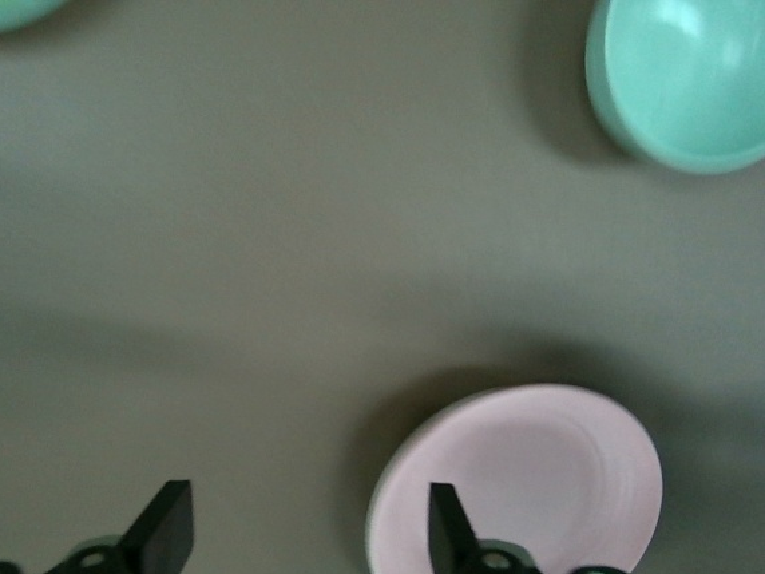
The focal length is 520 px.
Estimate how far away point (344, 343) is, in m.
0.33
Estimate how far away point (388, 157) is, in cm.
30.7
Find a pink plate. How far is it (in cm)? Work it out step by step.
Position in the image: (553, 467)
Endpoints: (367, 528), (657, 457)
Apparent size = sqrt((657 - 367)^2 + (528 - 457)^2) = 299 px
True size ≈ 18.4 cm
Distance from the camera = focal length * true size / apparent size = 520 * 18.4 / 299 = 32.0 cm
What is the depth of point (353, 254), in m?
0.32
